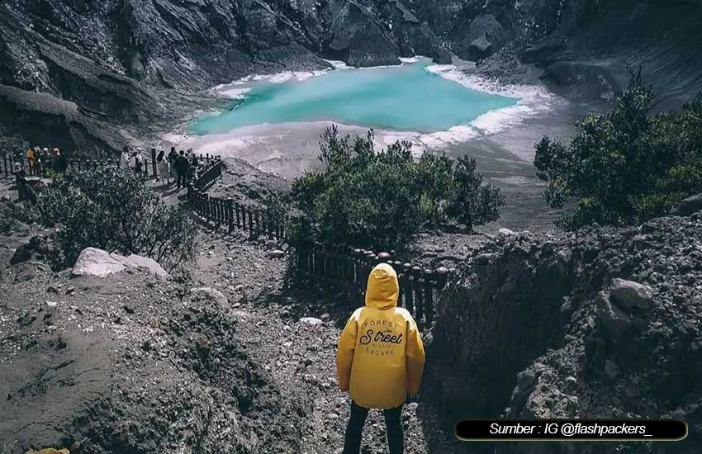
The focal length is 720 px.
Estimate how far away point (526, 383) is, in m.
7.06
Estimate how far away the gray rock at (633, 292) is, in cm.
637.1
